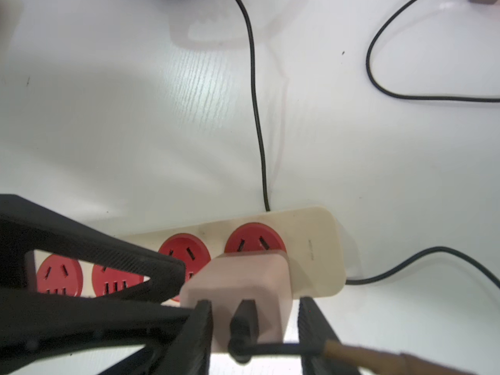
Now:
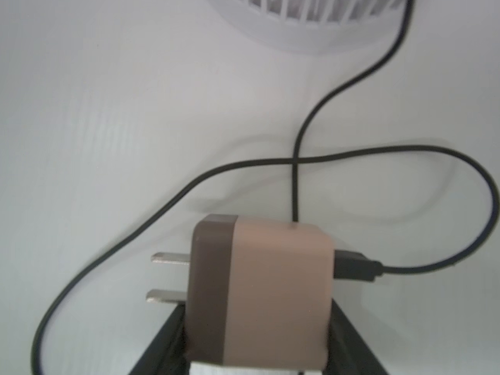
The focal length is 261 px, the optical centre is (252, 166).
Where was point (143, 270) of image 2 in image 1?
[442, 19]
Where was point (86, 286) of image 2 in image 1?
[403, 25]
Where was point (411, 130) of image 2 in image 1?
out of view
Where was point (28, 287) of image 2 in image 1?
[366, 22]
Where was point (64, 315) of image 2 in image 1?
[388, 39]
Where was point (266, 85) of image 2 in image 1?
out of view
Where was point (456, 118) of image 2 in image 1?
out of view
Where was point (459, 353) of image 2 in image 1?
out of view
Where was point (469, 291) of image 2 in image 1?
out of view
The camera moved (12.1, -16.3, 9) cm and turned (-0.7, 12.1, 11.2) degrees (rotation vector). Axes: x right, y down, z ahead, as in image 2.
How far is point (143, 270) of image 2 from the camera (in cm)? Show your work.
Same point in image 1: (442, 19)
Lens distortion: small, but non-square pixels can throw off triangulation
Estimated depth ≈ 11.5 cm
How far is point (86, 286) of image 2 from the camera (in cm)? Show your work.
Same point in image 1: (403, 25)
Lens distortion: small, but non-square pixels can throw off triangulation
Estimated depth ≈ 11.5 cm
